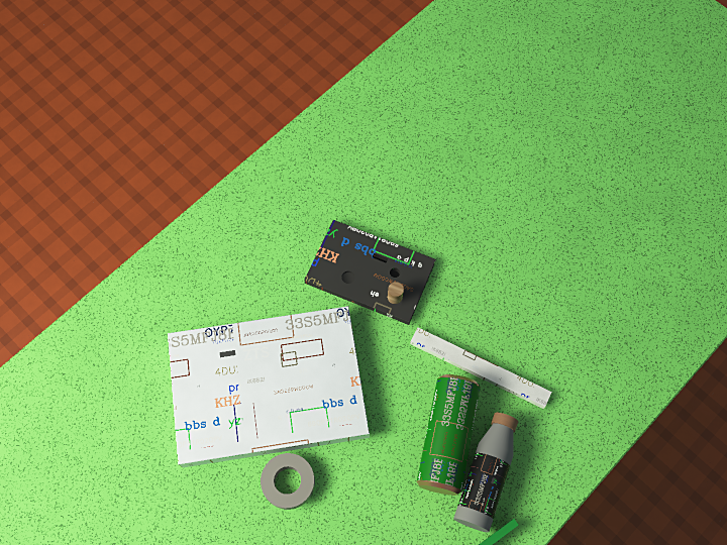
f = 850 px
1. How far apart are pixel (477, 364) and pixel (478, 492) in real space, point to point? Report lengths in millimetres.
162 mm
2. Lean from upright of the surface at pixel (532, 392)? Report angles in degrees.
90°
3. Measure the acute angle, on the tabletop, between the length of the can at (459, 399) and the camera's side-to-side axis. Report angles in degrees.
77°
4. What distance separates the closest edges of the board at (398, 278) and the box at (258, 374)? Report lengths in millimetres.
15 mm
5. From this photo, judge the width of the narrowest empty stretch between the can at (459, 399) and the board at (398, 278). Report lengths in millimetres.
83 mm
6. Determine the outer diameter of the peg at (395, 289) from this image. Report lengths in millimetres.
19 mm
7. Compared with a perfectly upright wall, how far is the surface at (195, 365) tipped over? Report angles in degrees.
90°
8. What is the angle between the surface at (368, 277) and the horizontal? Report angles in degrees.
0°
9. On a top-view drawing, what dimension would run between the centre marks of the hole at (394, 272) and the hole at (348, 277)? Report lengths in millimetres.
61 mm
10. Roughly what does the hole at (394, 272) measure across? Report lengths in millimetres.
14 mm
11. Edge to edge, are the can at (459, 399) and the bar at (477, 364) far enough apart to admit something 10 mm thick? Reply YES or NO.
YES
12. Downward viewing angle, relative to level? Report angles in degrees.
69°
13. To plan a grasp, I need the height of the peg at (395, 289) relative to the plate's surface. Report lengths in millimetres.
29 mm
